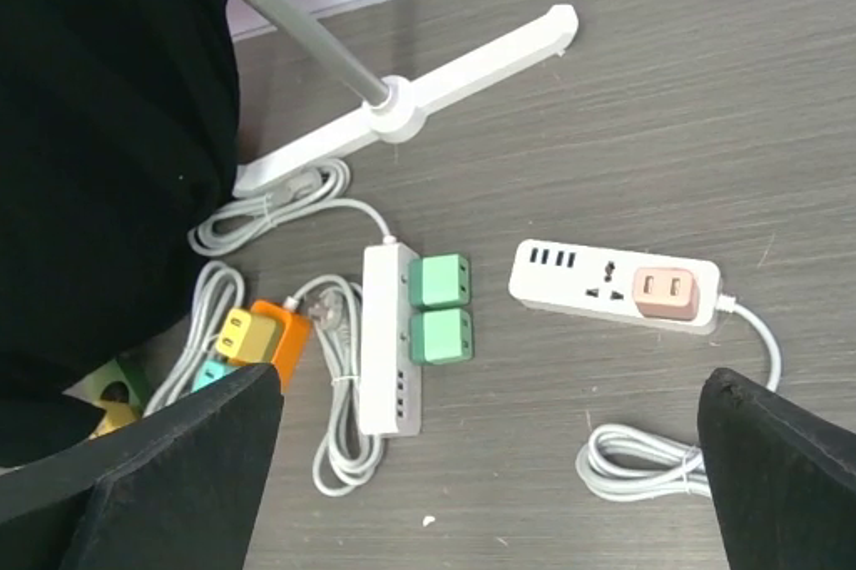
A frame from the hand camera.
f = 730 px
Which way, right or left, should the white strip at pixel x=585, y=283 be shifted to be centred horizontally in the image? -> left
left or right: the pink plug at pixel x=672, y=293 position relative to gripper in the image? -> right
